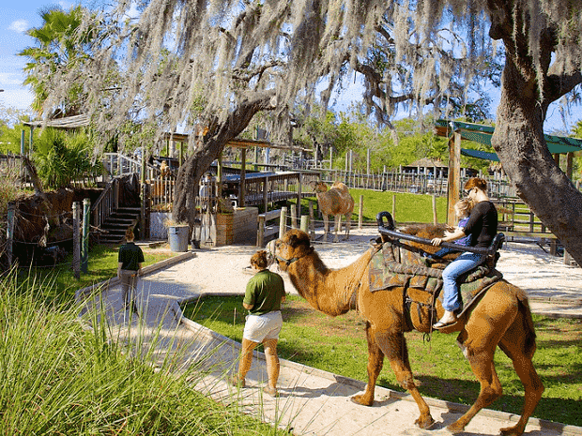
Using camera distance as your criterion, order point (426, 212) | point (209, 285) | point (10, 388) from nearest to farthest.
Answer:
1. point (10, 388)
2. point (209, 285)
3. point (426, 212)

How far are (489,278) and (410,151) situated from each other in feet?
175

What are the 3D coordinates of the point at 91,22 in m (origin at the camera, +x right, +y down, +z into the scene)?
(-4.84, -4.76, 14.34)

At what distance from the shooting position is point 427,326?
17.9 feet

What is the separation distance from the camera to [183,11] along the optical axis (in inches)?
359

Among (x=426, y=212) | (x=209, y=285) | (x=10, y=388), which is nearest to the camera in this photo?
(x=10, y=388)

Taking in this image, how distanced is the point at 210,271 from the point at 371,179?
28119mm

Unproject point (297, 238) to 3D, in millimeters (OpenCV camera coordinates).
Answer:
(58, 206, 6054)

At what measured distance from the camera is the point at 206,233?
1830 cm

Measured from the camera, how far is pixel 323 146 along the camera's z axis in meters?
56.7

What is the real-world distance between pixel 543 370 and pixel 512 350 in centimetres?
237

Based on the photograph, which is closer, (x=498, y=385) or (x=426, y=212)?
(x=498, y=385)

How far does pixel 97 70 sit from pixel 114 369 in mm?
12374

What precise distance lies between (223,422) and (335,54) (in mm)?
8611

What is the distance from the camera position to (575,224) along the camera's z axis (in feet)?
26.0

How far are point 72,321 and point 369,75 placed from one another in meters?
11.7

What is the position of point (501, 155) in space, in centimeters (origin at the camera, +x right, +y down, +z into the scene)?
(276, -83, 814)

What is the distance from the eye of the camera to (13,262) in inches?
465

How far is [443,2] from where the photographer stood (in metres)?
6.95

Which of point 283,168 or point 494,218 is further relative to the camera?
point 283,168

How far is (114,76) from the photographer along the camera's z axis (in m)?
17.7

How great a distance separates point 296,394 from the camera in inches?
227

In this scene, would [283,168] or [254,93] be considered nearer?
[254,93]
